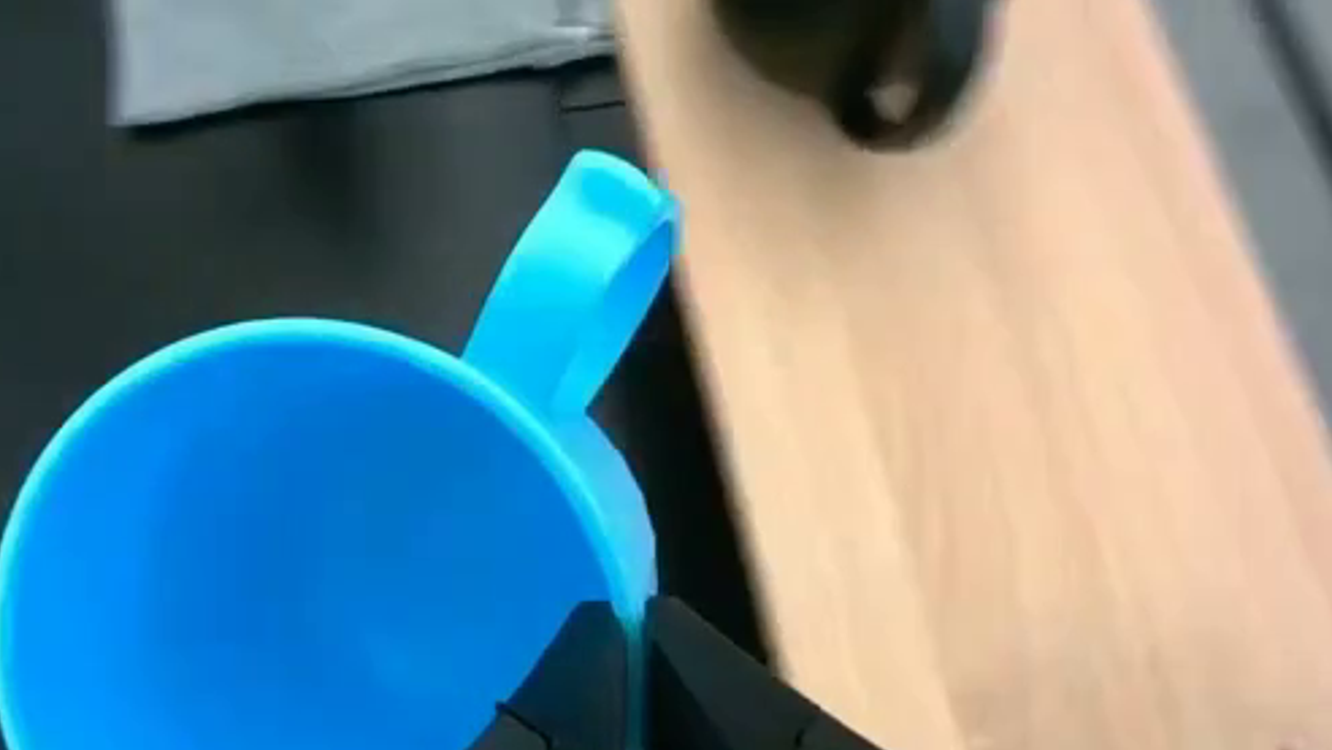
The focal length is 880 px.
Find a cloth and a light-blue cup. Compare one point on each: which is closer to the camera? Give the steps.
Cloth: at (209, 50), depth ≈ 48.4 cm
Light-blue cup: at (326, 518), depth ≈ 14.8 cm
Compare the depths: 14.8 < 48.4
Answer: light-blue cup
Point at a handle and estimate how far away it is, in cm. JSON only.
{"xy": [588, 261], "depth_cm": 11.0}
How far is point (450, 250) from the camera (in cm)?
46.6
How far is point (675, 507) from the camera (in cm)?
43.6
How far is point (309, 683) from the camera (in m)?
0.149
